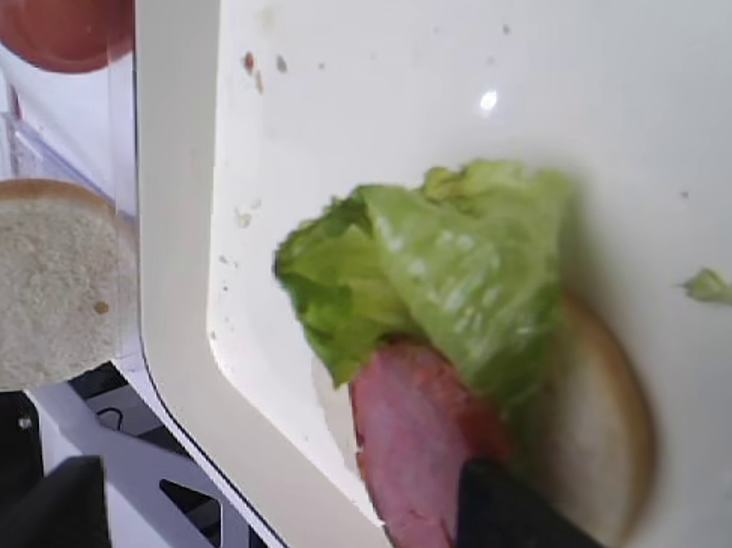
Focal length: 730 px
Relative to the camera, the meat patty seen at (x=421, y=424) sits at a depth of 0.152m.
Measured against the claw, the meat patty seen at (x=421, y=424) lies right.
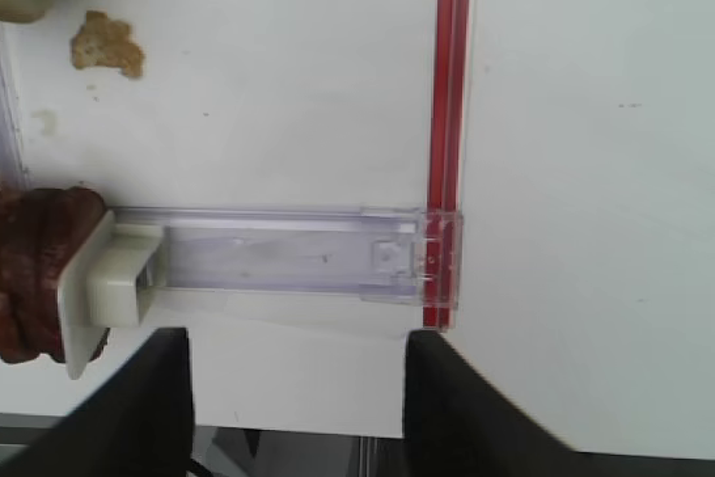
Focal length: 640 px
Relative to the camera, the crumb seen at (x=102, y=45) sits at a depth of 0.224m.
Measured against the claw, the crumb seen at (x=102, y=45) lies left.
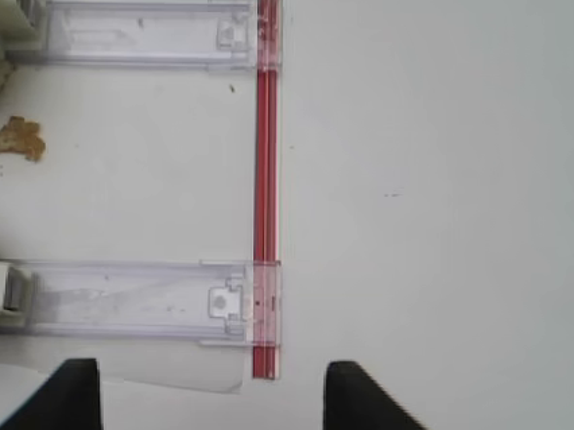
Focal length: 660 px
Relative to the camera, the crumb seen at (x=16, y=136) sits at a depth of 0.316m.
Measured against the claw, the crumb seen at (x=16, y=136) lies left.
